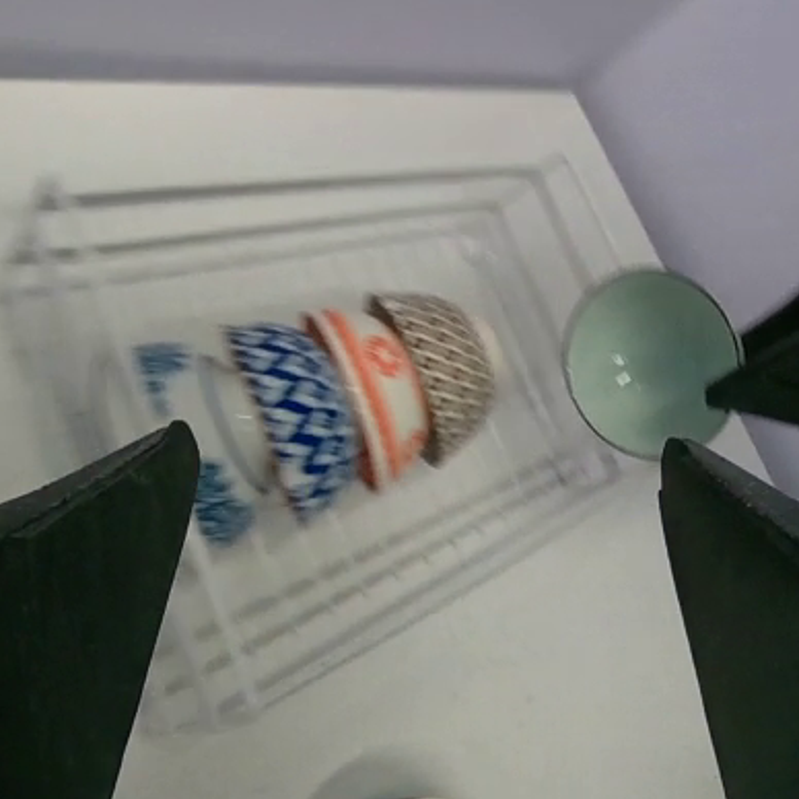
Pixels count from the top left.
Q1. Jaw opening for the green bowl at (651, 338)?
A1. 8.6 cm.

